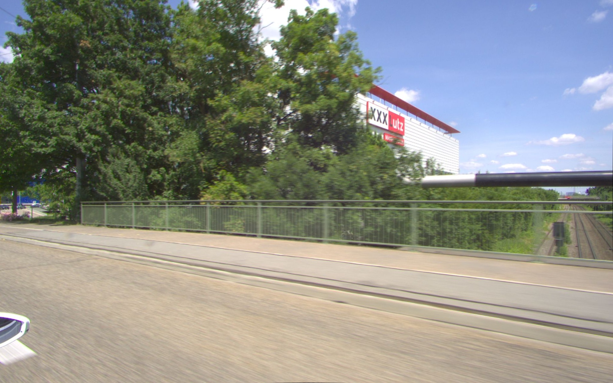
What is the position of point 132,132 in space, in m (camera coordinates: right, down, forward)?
(-9.39, -3.36, 16.91)

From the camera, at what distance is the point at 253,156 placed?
52.7ft

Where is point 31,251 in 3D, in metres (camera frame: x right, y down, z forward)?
(-7.63, 1.43, 8.68)

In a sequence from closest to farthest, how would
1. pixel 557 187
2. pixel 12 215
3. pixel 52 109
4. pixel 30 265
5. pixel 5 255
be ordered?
pixel 30 265, pixel 5 255, pixel 52 109, pixel 557 187, pixel 12 215

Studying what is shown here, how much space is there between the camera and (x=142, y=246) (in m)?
8.31

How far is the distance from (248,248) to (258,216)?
3.53 m

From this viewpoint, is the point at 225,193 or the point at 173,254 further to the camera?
the point at 225,193

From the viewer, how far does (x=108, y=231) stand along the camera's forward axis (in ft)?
40.2

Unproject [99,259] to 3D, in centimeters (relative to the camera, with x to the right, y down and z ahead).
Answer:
(-490, 141, 740)

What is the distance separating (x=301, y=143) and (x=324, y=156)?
4.13 feet

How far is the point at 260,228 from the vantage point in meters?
10.1

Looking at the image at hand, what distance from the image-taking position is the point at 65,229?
43.6 ft

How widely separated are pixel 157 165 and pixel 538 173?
24.0 metres

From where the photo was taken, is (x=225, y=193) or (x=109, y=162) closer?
(x=225, y=193)

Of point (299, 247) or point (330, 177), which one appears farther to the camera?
point (330, 177)

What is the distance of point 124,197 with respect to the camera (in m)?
15.1

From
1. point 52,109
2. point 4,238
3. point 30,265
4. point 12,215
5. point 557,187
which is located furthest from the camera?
point 12,215

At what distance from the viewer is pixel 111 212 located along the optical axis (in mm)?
15176

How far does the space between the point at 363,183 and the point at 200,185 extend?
773cm

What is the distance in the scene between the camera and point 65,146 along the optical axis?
17666mm

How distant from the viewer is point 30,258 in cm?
762

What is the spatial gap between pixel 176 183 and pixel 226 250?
1398 centimetres

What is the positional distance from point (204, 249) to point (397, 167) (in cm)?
1070
